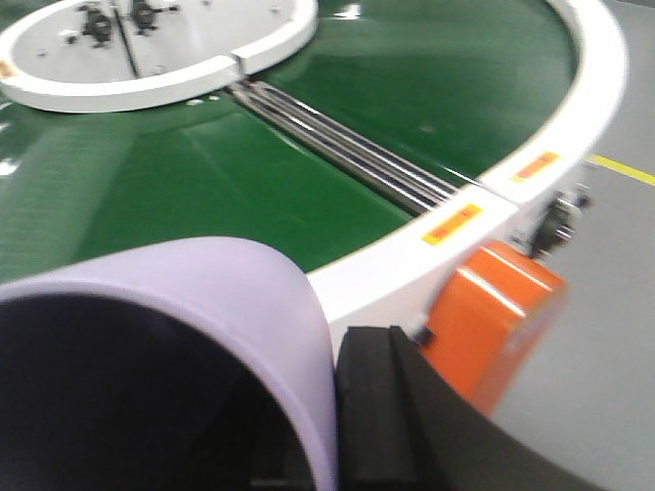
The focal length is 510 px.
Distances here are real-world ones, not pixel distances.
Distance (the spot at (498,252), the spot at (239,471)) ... 47.5 cm
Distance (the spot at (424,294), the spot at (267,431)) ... 44.6 cm
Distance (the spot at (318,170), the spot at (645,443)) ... 107.2 cm
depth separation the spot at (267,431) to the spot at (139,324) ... 5.2 cm
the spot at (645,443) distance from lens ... 118.3 cm
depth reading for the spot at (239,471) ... 9.3 cm
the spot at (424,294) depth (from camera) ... 52.1 cm
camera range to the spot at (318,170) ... 69.1 cm
